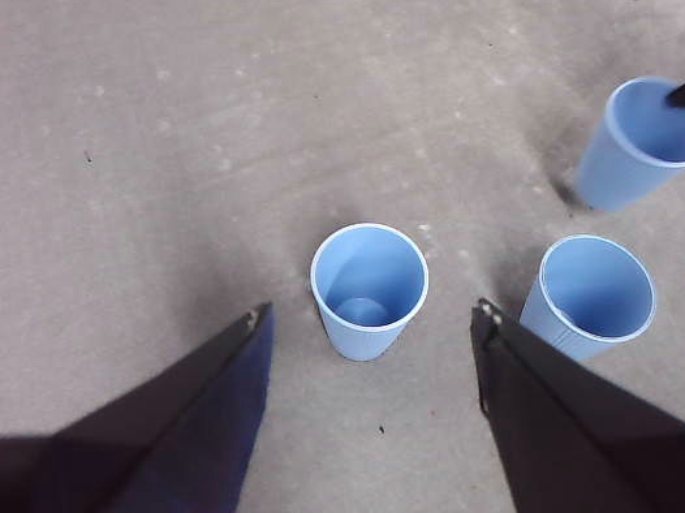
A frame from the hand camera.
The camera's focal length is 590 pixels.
Q1. What is the forward (approach-axis) distance from the jaw tips to the cup at [369, 272] in m?
A1. 0.326 m.

Q2. Work out how far left or right the cup at [369, 272] is from the claw. In m, please.
A2. Left by 0.005 m.

